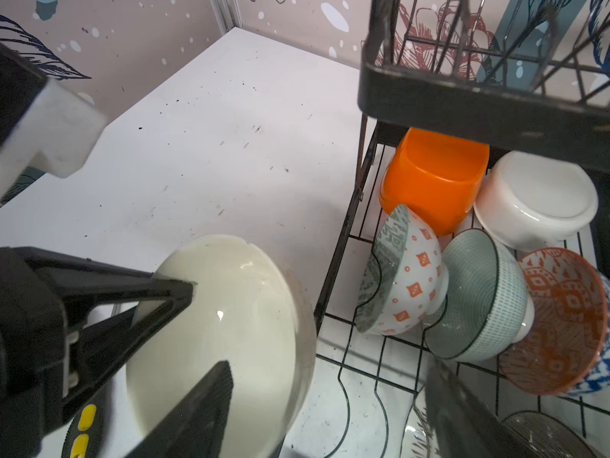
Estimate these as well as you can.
> Sorting the image centre and the dish rack at x=596, y=131 by x descending, which comes first, the object or the centre?
the object
> Would a gripper entering from the left border of the photo reach the white bowl at x=535, y=204 sooner than one entering from the right border?
no
> If the orange bowl at x=435, y=172 were shoved to the left across the picture, would it head toward the edge or the middle?
the middle
